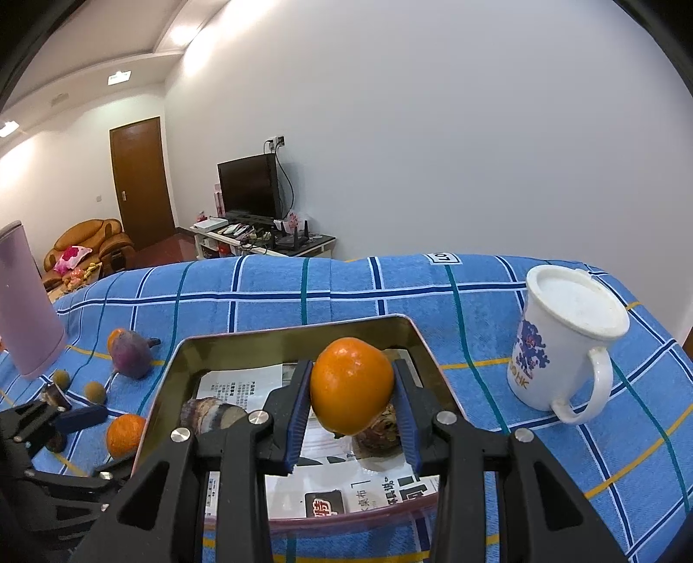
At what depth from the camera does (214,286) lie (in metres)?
0.272

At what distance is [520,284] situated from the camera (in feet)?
0.841

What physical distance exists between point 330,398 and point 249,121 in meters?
2.187

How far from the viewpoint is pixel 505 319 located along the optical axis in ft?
0.797

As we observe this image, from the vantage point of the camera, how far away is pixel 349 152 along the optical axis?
1.242m

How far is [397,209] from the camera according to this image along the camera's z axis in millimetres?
1229

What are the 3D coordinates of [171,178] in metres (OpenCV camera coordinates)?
(-2.789, -1.887, 3.168)

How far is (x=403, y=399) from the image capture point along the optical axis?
93mm

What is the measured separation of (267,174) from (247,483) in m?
1.754

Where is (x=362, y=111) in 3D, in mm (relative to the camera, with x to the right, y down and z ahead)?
(63, -927, 1086)

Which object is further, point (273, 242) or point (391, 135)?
point (273, 242)

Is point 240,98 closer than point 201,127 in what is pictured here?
Yes

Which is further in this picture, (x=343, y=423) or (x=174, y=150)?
(x=174, y=150)

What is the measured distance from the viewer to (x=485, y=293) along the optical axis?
0.831ft

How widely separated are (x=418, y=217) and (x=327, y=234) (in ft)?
2.049

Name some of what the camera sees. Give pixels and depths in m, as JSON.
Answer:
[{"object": "paper-lined tin", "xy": [182, 359], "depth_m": 0.190}]

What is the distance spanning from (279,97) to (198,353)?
5.908 feet

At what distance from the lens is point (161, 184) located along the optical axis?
3.164m
